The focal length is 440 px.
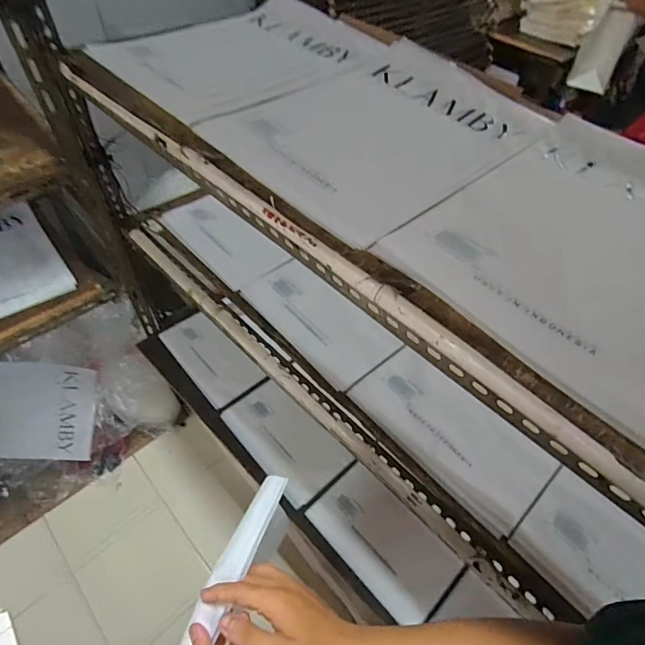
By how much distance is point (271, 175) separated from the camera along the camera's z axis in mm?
508

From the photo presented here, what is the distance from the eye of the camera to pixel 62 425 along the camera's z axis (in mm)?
1312

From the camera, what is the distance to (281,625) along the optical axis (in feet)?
1.27

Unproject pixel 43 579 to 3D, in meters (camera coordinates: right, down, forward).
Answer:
(-0.777, 0.716, 1.211)

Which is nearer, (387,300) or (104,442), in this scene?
(387,300)

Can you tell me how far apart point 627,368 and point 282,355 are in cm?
52.6

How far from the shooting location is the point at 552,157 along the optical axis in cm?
57.5

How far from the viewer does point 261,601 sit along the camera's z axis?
400 mm

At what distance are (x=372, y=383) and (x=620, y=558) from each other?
1.349ft

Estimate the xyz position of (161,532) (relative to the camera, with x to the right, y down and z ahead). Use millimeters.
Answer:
(-490, 641, 1327)

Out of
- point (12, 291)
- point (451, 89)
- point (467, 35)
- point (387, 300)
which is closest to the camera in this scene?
point (387, 300)

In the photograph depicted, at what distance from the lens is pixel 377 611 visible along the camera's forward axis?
848mm

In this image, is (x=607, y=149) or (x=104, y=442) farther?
(x=104, y=442)

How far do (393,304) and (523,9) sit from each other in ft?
7.50

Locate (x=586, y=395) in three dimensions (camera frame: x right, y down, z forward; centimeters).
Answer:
(21.1, 5.8, 34.7)

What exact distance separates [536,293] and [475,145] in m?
0.27

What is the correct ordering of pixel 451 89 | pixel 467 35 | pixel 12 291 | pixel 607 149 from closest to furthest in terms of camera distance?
pixel 607 149 < pixel 451 89 < pixel 12 291 < pixel 467 35

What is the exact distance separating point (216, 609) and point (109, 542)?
110.0 centimetres

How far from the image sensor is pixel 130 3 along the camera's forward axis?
123.0 cm

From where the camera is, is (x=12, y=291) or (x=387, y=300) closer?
(x=387, y=300)

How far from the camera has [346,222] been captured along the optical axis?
46.1 cm

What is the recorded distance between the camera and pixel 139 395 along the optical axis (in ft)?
4.37

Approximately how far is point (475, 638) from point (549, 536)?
0.942ft
